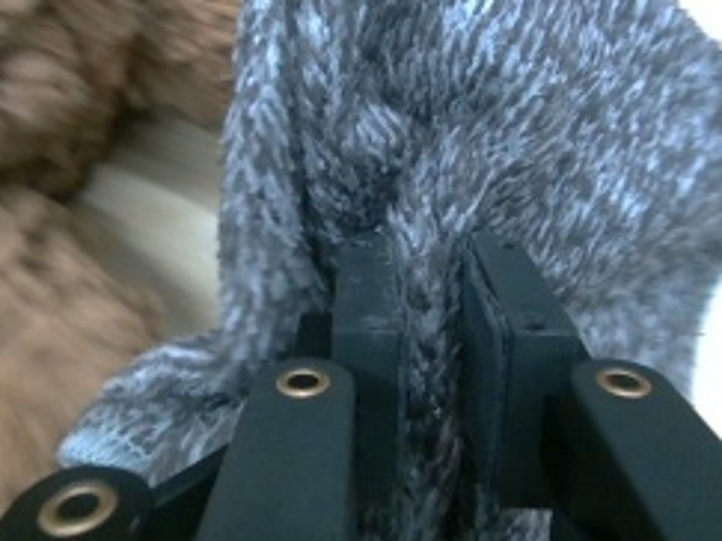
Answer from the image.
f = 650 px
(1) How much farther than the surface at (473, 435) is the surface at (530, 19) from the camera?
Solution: Depth difference is 0.025 m.
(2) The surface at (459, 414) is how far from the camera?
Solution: Maybe 0.095 m.
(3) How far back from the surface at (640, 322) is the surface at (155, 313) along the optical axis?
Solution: 0.027 m, approximately.
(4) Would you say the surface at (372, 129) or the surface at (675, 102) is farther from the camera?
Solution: The surface at (675, 102) is the more distant one.
